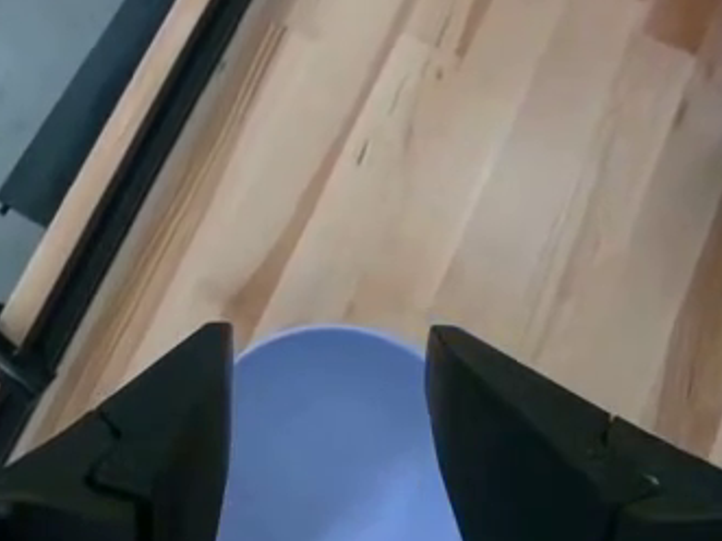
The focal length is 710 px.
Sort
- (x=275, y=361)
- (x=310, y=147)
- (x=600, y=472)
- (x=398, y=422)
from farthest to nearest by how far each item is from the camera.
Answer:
1. (x=310, y=147)
2. (x=398, y=422)
3. (x=275, y=361)
4. (x=600, y=472)

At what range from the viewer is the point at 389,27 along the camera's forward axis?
1.501 feet

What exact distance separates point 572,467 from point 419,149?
390 millimetres

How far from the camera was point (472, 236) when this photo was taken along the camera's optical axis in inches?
17.44

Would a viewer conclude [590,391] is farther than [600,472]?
Yes

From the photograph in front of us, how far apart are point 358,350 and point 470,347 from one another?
267 mm

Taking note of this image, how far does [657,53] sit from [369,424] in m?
0.30

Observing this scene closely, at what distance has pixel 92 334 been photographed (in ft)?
1.34

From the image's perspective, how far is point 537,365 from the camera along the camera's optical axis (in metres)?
0.44

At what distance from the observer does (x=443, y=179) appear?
446 millimetres

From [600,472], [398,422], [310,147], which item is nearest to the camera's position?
[600,472]

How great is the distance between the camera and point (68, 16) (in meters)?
1.47

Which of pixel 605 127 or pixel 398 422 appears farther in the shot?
pixel 605 127

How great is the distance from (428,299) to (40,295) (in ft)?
0.76

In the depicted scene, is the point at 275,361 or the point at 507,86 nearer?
the point at 275,361

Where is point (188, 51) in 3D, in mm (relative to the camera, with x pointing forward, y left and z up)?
(431, 109, 138)

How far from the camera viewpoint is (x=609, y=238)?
45.2 centimetres

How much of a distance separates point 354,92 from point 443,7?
0.08 metres

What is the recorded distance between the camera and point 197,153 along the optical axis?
1.416 ft

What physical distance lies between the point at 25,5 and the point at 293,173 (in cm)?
135.0

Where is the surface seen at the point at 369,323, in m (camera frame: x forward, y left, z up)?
(0.428, -0.004, -0.032)

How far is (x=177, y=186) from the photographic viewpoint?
0.43 meters

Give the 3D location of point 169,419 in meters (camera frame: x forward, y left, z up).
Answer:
(0.072, 0.020, -0.015)
